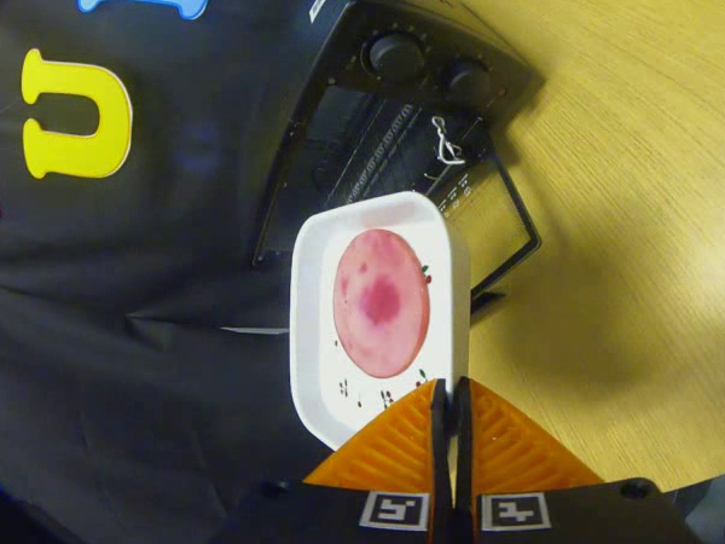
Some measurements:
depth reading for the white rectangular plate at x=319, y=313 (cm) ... 23.5
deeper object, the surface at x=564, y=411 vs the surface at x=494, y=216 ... surface at x=494, y=216
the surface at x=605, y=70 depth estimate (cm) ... 20.8
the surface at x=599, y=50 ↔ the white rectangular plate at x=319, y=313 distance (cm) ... 30.2
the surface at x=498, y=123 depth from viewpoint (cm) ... 32.2
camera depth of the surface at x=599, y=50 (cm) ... 21.0
